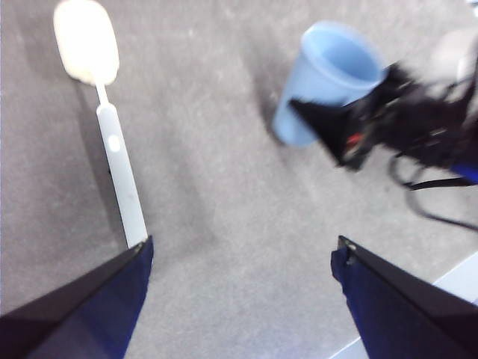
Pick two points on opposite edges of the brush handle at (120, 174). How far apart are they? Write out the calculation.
True size: about 1.8 cm
Opposite edges: (112, 176), (131, 172)
Size in pixels = sqrt((131 - 112)^2 + (176 - 172)^2) = 19 px
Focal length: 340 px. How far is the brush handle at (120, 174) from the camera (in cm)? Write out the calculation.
Distance = focal length * true size / size in pixels = 340 * 1.8 / 19 = 32.2 cm
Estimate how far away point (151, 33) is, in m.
0.426
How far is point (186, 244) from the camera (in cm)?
33.8
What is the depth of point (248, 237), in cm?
36.5
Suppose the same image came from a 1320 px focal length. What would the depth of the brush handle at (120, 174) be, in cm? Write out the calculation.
Distance = focal length * true size / size in pixels = 1320 * 1.8 / 19 = 125.1 cm
